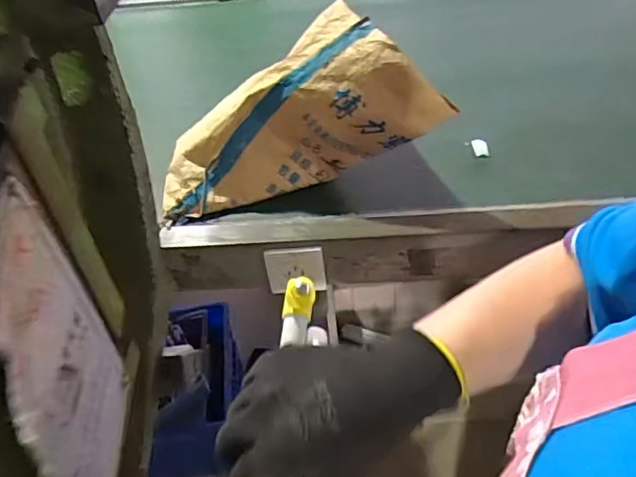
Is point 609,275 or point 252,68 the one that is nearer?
point 609,275

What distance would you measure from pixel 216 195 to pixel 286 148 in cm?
13.6

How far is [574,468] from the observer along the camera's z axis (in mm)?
214

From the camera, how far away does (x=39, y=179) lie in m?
0.158

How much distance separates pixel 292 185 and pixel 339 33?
0.835ft

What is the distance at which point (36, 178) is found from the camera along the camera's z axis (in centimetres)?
15.7

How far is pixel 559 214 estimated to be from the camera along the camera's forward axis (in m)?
0.814

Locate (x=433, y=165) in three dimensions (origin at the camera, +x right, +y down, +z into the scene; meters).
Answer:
(0.197, -0.127, 0.936)

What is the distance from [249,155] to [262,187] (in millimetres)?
59

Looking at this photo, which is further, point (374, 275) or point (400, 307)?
point (400, 307)

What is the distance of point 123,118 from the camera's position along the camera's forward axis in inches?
8.88

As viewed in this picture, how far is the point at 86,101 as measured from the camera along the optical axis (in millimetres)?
219

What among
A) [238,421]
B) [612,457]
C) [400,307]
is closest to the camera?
[612,457]

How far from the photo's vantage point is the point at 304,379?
0.324m

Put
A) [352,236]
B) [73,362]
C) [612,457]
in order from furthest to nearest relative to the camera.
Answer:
1. [352,236]
2. [612,457]
3. [73,362]

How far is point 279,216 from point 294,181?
7.4 centimetres

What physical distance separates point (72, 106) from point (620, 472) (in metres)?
0.249

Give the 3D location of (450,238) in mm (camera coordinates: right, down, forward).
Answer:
(195, -1, 814)

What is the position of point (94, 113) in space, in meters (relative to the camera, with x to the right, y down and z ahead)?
(-0.094, -0.052, 0.223)

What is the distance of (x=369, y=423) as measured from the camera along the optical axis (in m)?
0.323

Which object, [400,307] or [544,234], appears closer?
[544,234]

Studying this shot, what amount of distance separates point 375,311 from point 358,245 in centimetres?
104.4

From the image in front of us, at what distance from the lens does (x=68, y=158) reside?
0.757ft
